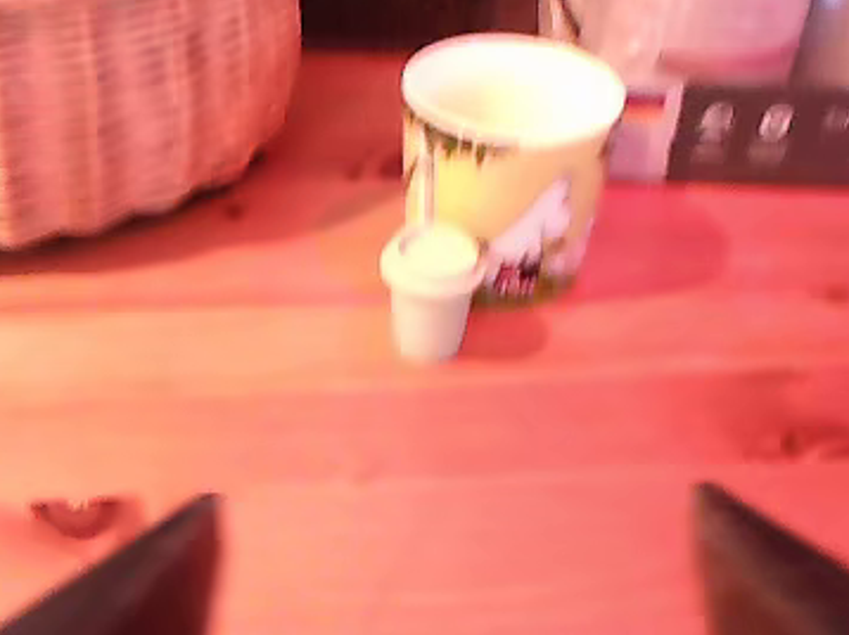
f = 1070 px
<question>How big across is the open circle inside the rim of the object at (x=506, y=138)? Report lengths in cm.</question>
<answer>7.6</answer>
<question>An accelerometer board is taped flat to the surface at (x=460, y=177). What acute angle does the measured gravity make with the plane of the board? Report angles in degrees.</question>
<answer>2</answer>
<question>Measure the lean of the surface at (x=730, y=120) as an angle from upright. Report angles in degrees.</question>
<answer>0</answer>
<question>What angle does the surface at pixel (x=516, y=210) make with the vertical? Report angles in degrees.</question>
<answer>5</answer>
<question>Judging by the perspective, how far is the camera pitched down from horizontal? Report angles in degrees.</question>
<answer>38</answer>
